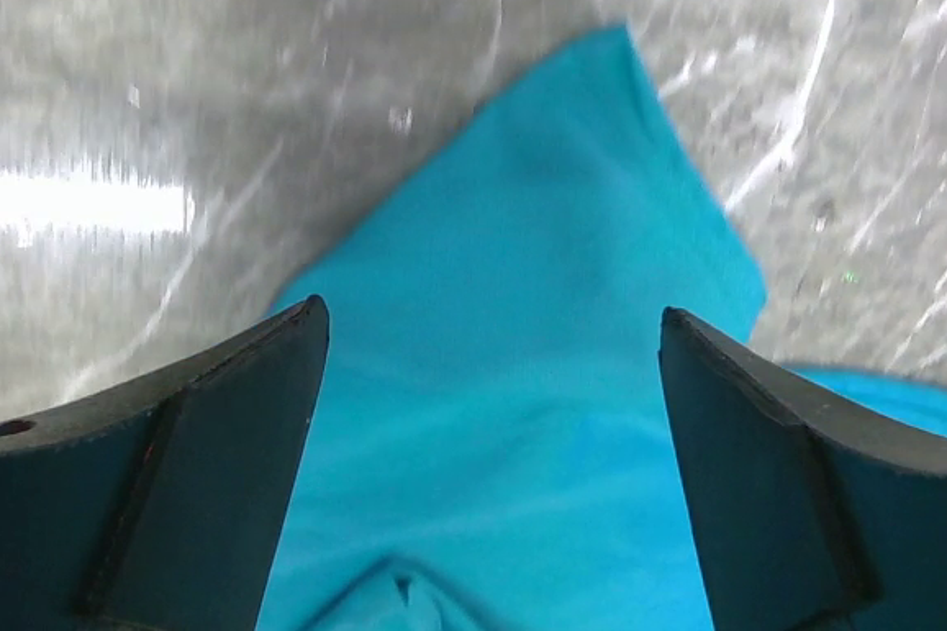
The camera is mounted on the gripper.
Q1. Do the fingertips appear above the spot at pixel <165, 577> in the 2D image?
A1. Yes.

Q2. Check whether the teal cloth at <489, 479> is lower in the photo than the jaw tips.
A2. Yes.

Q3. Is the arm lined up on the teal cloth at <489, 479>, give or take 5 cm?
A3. No

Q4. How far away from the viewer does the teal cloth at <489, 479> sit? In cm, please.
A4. It's roughly 24.7 cm from the lens.

